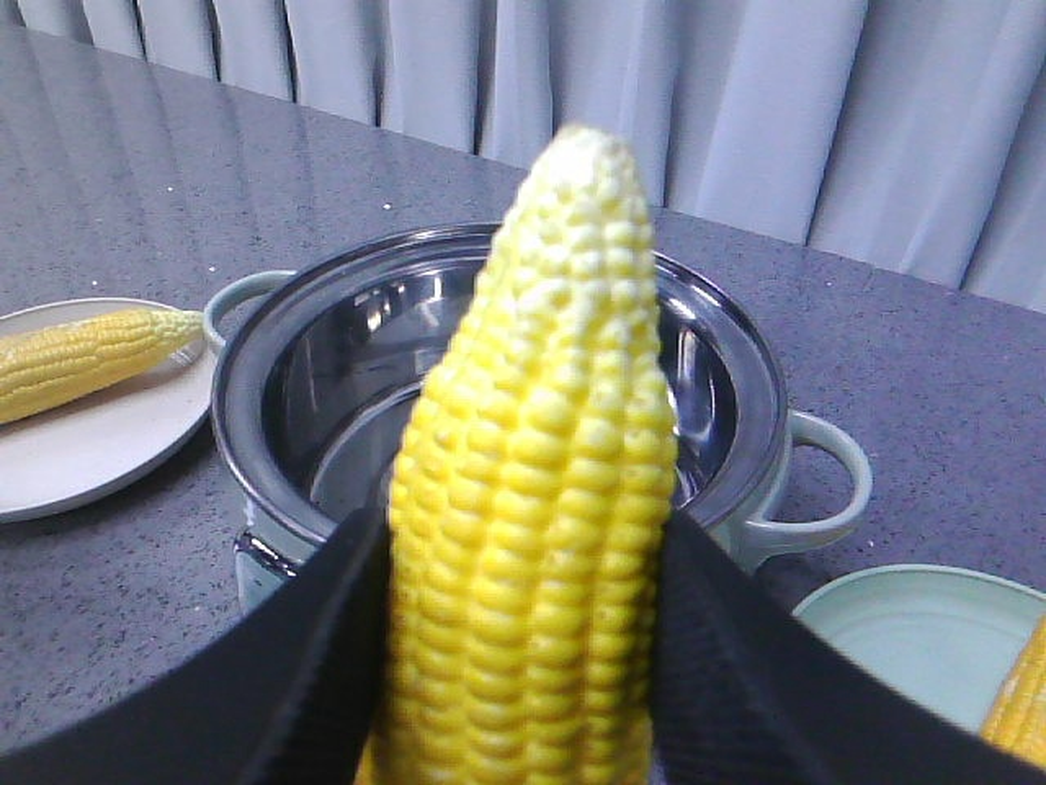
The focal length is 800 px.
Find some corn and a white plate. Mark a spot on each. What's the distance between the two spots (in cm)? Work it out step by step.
Corn: at (56, 363), depth ~ 47.6 cm
White plate: at (74, 453), depth ~ 46.8 cm
Offset across the image ~ 5.4 cm
Depth offset = 47.6 - 46.8 = 0.8 cm
Distance = sqrt(offset across the image**2 + depth offset**2) = sqrt(5.4**2 + 0.8**2) = 5.5 cm
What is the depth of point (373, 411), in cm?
43.2
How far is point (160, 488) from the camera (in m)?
0.46
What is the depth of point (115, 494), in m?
0.45
